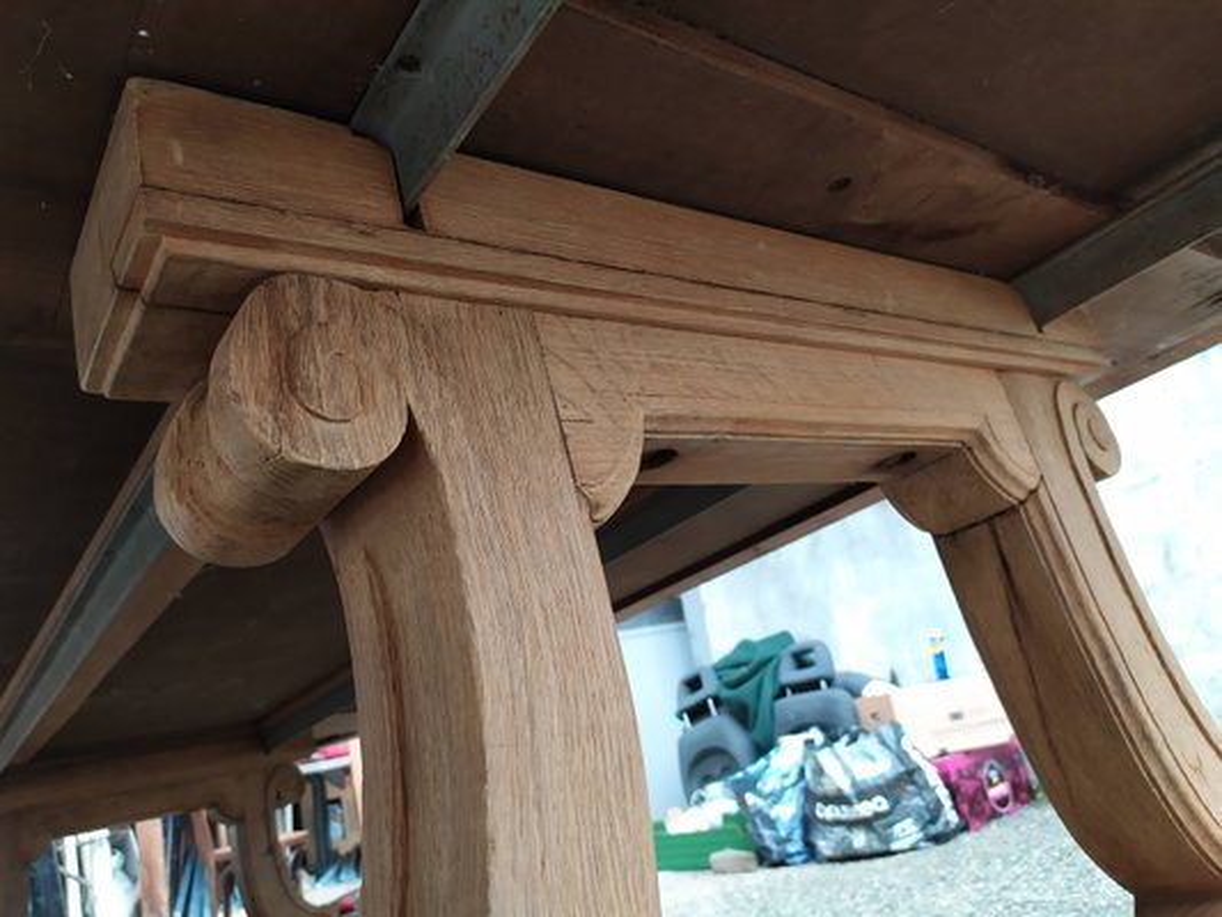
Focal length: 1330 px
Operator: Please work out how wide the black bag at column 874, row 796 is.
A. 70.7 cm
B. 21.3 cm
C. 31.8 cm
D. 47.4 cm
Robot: D
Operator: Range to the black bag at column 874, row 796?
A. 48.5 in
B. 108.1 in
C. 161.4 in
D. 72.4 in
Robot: C
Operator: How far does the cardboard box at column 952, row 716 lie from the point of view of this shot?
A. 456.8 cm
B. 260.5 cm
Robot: A
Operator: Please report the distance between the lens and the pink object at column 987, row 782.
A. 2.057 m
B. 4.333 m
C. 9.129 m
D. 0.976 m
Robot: B
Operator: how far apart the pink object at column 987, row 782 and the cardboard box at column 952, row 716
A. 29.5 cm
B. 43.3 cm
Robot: A
